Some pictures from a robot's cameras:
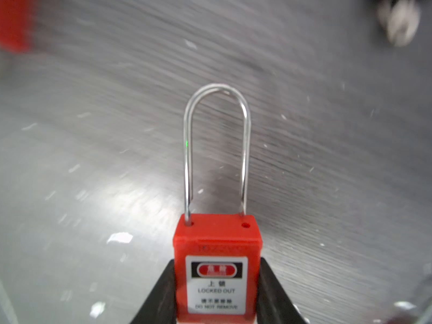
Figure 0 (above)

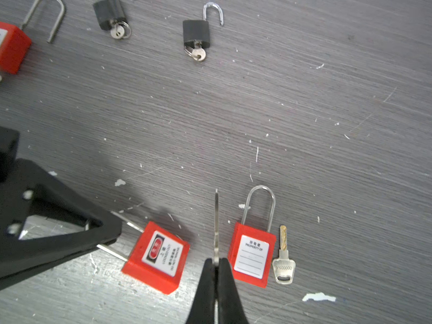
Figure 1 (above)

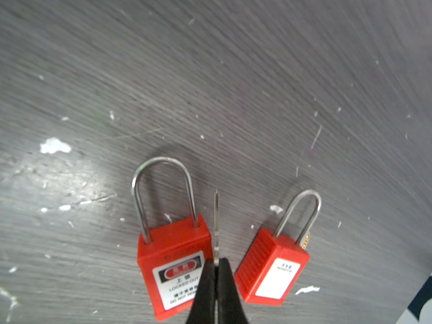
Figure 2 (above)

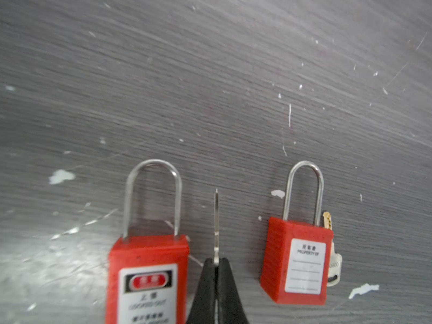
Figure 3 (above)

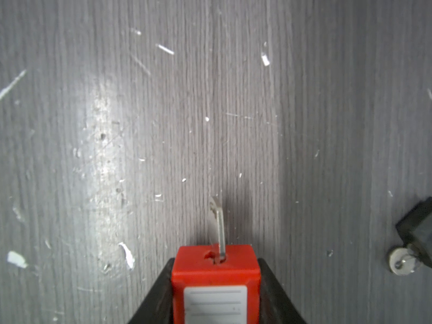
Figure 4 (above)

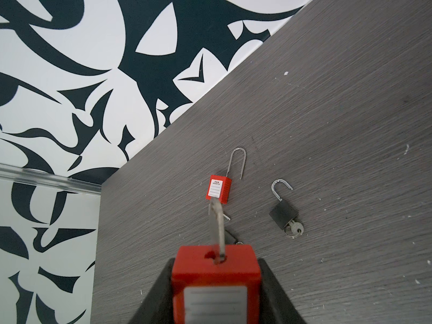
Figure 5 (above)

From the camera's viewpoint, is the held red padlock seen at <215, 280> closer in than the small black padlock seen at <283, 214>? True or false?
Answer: True.
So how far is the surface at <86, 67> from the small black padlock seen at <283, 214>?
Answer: 18.9 in
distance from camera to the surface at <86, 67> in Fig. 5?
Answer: It's 15.5 in away.
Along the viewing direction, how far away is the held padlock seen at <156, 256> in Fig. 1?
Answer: I'd say 6.0 in.
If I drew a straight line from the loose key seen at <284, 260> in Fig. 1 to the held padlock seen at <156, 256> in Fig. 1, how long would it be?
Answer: My estimate is 5.0 in.
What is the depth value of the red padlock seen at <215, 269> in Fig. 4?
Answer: Maybe 3.0 in.
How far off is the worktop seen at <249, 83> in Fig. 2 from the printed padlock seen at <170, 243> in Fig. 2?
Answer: That's roughly 3.6 in.
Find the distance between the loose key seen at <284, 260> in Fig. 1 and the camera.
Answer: The loose key seen at <284, 260> in Fig. 1 sits about 7.3 in away.
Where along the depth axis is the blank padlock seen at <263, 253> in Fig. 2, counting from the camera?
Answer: It's about 5.0 in away.
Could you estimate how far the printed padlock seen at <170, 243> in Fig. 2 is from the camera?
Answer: That's 3.7 in.
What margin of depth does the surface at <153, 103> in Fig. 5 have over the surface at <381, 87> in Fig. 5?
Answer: Something like 10.0 in.
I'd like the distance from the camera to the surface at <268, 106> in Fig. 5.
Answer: It's roughly 13.7 in from the lens.
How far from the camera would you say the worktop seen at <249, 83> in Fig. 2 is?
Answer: 4.1 in from the camera.
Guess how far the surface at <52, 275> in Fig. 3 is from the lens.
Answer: Roughly 3.8 in from the viewpoint.
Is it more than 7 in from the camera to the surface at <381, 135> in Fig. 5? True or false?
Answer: True.
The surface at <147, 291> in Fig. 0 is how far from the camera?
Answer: Depth: 5.3 in.
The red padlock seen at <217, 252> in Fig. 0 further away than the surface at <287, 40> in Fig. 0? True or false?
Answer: False.
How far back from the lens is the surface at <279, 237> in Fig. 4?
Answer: 4.5 in from the camera.
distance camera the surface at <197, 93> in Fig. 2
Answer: Roughly 3.7 in from the viewpoint.
